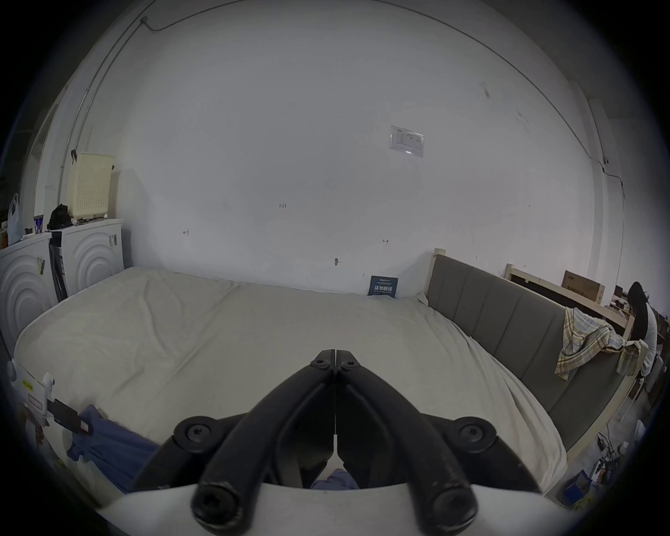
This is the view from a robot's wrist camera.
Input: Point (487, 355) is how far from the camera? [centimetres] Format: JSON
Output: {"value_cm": 53.1}
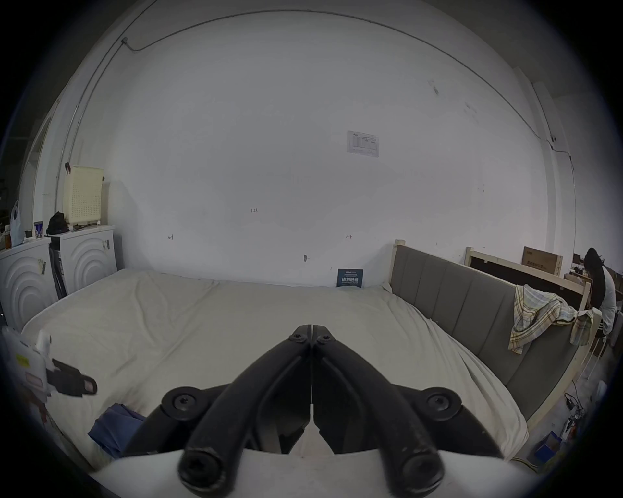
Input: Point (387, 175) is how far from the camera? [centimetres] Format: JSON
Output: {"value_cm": 112.5}
